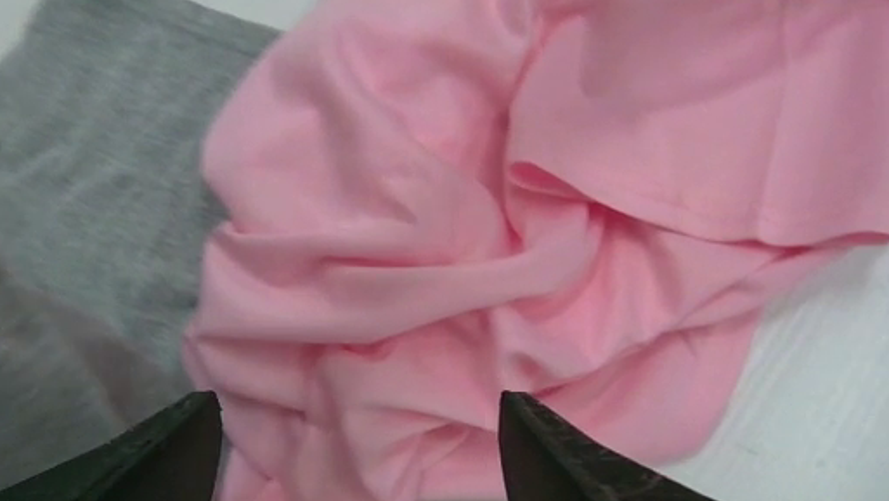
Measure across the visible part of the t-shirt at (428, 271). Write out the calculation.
Actual span ≈ 24.9 cm
Edge pixels: (203, 271), (815, 271)
Span in pixels = 815 - 203 = 612 px
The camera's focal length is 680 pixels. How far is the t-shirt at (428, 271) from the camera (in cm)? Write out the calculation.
Distance = focal length · actual span / span in pixels = 680 · 24.9 / 612 = 27.7 cm
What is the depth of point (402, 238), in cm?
26.2
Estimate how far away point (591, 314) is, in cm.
27.7
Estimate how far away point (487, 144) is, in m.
0.297
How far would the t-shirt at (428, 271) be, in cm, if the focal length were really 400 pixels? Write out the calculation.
Distance = focal length · actual span / span in pixels = 400 · 24.9 / 612 = 16.3 cm
